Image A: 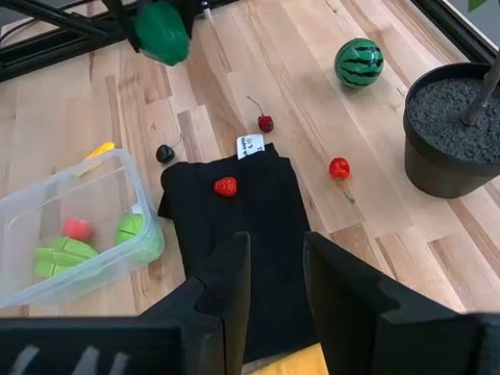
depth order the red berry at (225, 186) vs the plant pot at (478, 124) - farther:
red berry
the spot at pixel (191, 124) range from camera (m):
0.49
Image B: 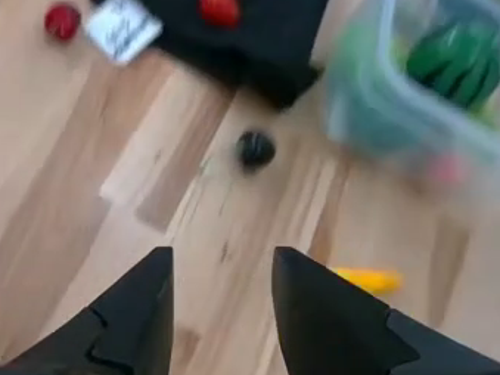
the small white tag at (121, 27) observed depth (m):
0.30
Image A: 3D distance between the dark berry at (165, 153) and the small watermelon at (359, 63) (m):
0.27
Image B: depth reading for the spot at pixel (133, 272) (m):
0.09
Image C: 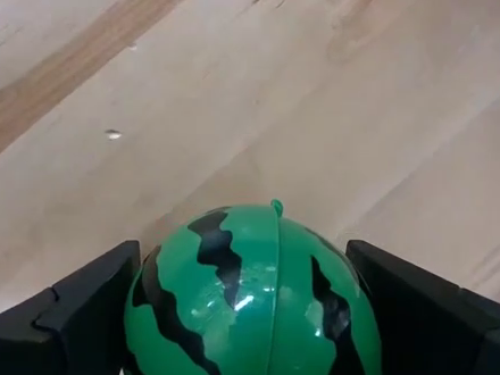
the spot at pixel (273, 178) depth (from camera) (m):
0.12
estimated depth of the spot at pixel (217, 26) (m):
0.11
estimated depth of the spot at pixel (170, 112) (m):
0.11
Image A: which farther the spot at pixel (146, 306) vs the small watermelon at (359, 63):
small watermelon at (359, 63)
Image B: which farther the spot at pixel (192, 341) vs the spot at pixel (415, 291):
spot at pixel (415, 291)
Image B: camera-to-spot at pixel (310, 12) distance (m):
0.36
